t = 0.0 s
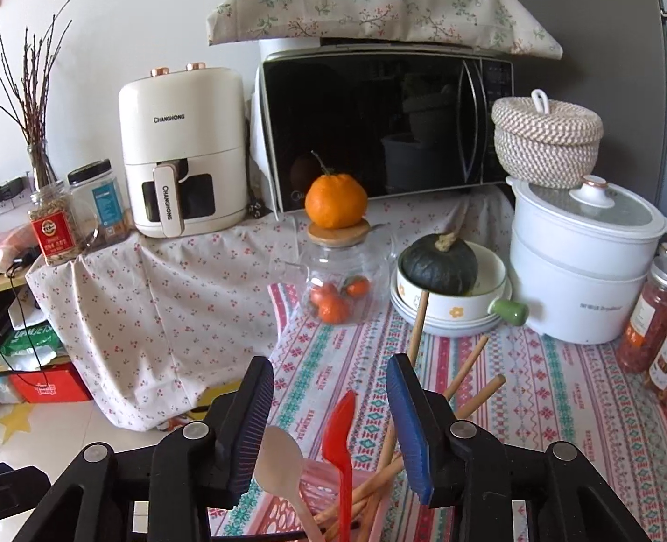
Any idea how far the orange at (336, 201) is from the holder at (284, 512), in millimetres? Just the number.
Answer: 350
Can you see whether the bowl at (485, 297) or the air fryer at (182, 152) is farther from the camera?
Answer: air fryer
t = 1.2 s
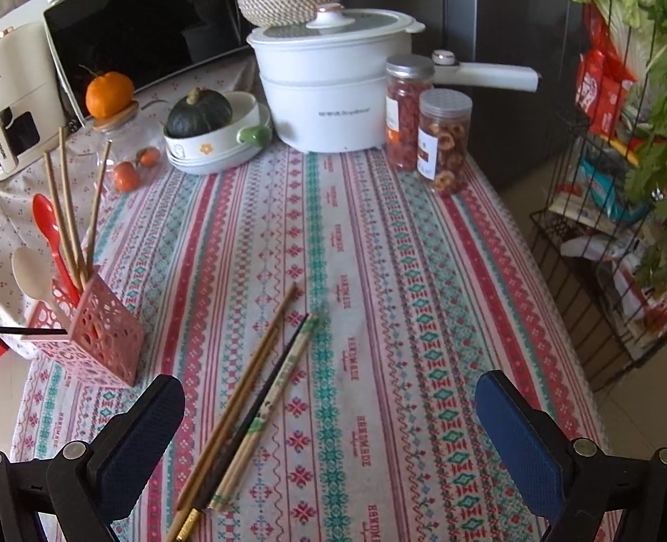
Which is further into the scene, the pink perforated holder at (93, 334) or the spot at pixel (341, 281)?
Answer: spot at pixel (341, 281)
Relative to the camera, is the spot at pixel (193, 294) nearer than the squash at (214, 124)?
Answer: Yes
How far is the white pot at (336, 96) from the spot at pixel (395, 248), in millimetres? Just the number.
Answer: 208
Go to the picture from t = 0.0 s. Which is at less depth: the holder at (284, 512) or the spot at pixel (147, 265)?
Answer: holder at (284, 512)
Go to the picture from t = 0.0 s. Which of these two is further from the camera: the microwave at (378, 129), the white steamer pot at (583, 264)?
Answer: microwave
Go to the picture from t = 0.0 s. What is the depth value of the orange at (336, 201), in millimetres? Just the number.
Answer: 432
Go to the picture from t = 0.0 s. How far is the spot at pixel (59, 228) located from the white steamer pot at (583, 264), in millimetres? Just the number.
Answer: 830
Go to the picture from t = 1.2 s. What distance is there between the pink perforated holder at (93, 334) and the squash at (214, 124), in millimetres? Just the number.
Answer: 338
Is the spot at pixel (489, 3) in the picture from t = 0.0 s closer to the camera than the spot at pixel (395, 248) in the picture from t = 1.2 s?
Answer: No
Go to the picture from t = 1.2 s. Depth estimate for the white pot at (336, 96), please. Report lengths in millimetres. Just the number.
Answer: 397
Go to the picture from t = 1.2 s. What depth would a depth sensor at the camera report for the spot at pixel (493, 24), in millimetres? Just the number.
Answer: 461
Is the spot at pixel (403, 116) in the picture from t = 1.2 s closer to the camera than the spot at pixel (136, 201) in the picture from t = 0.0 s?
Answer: Yes
